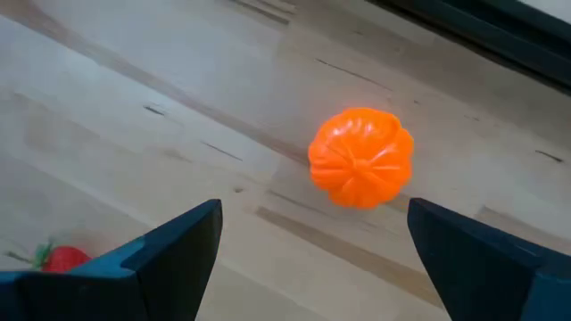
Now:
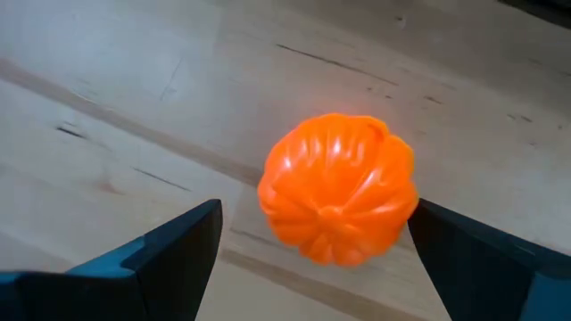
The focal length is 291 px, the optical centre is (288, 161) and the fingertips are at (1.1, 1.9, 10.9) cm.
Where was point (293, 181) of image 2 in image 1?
[340, 142]
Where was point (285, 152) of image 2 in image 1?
[335, 125]
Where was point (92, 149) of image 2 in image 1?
[168, 124]
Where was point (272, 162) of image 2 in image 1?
[323, 132]
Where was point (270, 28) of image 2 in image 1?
[314, 48]
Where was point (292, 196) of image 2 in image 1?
[338, 150]
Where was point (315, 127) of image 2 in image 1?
[355, 113]
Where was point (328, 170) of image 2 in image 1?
[363, 138]
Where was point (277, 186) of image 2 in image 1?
[328, 144]
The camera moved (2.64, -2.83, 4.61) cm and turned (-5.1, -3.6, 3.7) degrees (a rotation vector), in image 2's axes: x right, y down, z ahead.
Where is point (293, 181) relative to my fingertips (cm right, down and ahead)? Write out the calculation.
Same point in image 1: (340, 142)
Lens distortion: small
With the camera's turn undone = (340, 142) rotated by (5.1, 3.6, -3.7) degrees = (358, 111)
Disparity in y = 111 - 181 = -70 px
Pixels from centre = 111 - 161 = -50 px
Depth = (focal length * move down - pixels from centre * move ahead) / disparity = (291 * (-2.83) - (-50) * 4.61) / (-70) = (-823.53 - (-230.5)) / (-70) = -593.03 / (-70) = 8.5 cm
Right of the camera = (x - centre x) * depth / focal length = (293 - 288) * 8.5 / 291 = 0.1 cm
Down from the camera = (y - centre y) * depth / focal length = (181 - 161) * 8.5 / 291 = 0.6 cm
Offset = (right, down, depth) - fingertips = (0.1, 0.6, 8.5) - (1.1, 1.9, 10.9) = (-1.0, -1.3, -2.4) cm
Between the fingers? no
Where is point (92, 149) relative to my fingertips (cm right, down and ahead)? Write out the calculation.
Same point in image 1: (168, 124)
Lens distortion: small
With the camera's turn undone = (168, 124) rotated by (5.1, 3.6, -3.7) degrees = (184, 106)
Disparity in x = 184 - 92 = 92 px
Pixels from centre = 184 - 288 = -104 px
Depth = (focal length * move right - pixels from centre * move ahead) / disparity = (291 * 2.64 - (-104) * 4.61) / 92 = (768.24 - (-479.44)) / 92 = 1247.68 / 92 = 13.6 cm
Right of the camera = (x - centre x) * depth / focal length = (92 - 288) * 13.6 / 291 = -9.2 cm
Down from the camera = (y - centre y) * depth / focal length = (149 - 161) * 13.6 / 291 = -0.6 cm
Offset = (right, down, depth) - fingertips = (-9.2, -0.6, 13.6) - (1.1, 1.9, 10.9) = (-10.3, -2.5, 2.7) cm
Between the fingers? no
